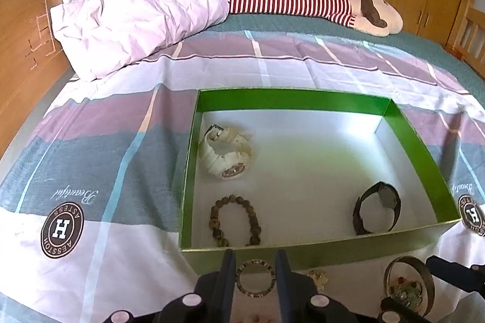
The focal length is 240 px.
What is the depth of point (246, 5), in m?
0.705
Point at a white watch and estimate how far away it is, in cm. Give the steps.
Position in the image: (225, 150)
Opposite edges: (202, 140), (248, 164)
Span in the image = √((248 - 202)² + (164 - 140)²) = 52 px
Actual span ≈ 5.7 cm
Depth = focal length · actual span / span in the image = 240 · 5.7 / 52 = 26.3 cm
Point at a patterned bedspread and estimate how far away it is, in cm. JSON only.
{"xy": [107, 148], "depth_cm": 30.5}
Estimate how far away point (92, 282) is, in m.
0.201
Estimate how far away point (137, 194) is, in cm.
26.3
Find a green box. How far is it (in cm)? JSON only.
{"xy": [346, 249], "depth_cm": 18.5}
